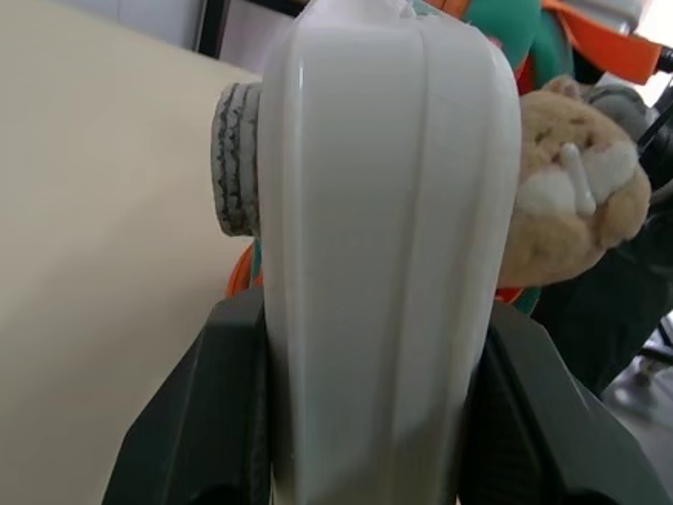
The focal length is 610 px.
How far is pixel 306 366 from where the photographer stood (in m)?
0.068

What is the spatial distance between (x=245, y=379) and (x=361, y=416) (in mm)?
15

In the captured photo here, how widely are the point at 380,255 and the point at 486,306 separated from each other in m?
0.013

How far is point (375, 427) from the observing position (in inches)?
2.78

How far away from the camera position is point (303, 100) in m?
0.065

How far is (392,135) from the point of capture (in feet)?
0.212

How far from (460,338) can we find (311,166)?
25 millimetres

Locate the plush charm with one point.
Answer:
[576, 195]

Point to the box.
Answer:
[383, 280]

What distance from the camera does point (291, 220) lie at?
0.065m

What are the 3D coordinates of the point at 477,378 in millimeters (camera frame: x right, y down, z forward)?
(16, 15, 71)

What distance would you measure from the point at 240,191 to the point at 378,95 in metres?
0.022

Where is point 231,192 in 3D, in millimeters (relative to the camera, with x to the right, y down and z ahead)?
(-13, -8, 76)

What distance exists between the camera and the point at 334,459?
0.072 meters

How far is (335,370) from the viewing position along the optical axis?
68mm

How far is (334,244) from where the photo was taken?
6.5cm
